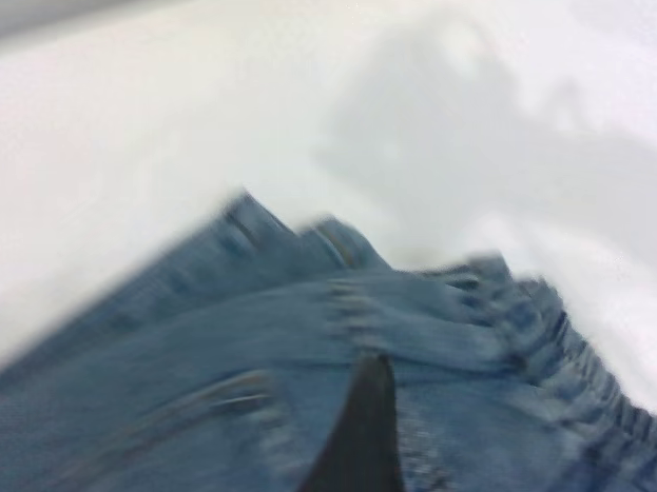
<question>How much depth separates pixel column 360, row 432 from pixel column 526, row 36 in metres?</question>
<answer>0.26 m</answer>
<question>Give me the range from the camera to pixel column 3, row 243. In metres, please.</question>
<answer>0.24 m</answer>
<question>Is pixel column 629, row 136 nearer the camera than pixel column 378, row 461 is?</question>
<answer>no</answer>
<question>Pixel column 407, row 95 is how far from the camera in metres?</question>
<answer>0.31 m</answer>
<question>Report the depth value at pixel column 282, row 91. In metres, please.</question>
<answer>0.30 m</answer>
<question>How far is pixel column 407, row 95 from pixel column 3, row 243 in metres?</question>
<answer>0.19 m</answer>
